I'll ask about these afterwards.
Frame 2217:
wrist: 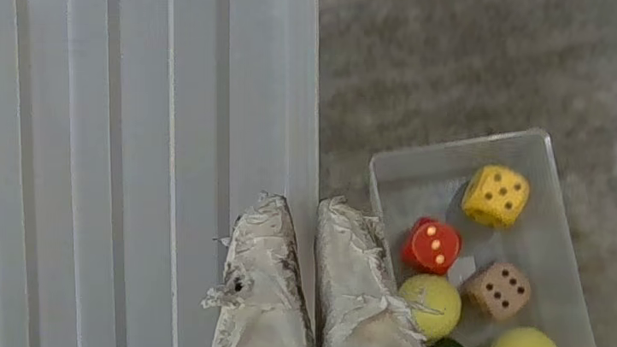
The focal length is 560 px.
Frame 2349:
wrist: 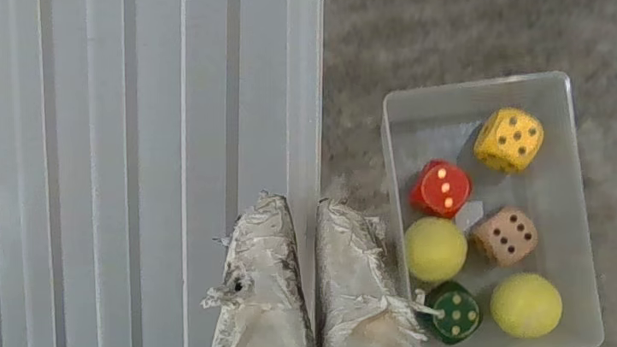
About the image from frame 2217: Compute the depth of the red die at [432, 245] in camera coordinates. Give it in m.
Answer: 0.558
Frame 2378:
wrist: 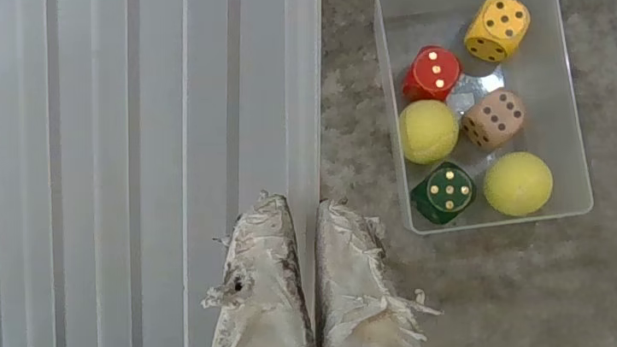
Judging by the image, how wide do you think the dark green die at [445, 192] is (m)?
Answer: 0.063
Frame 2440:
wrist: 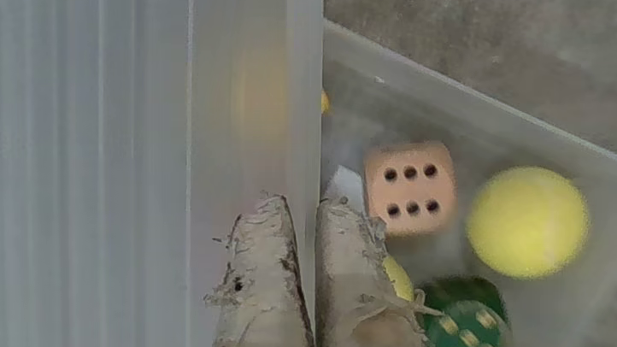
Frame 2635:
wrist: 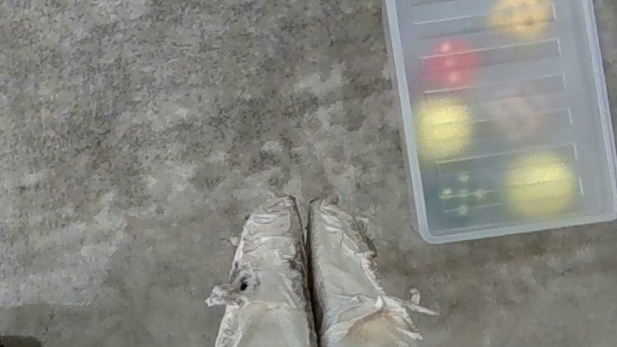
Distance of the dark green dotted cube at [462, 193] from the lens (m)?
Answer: 0.531
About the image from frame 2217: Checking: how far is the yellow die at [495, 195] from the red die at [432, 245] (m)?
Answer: 0.083
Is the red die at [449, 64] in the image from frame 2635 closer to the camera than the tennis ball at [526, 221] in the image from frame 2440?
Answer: no
